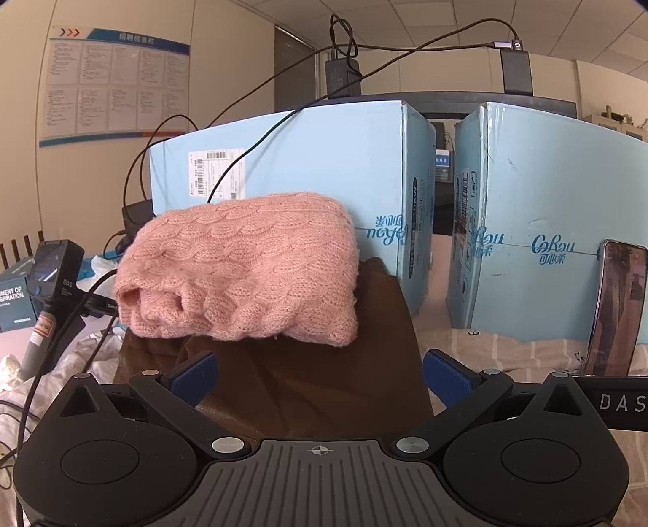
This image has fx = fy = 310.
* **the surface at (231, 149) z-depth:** 37.7 centimeters
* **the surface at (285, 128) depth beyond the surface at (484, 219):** 7.0 centimeters
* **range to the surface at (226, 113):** 244.9 centimeters
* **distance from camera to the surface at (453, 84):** 323.0 centimeters
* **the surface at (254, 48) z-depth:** 257.3 centimeters
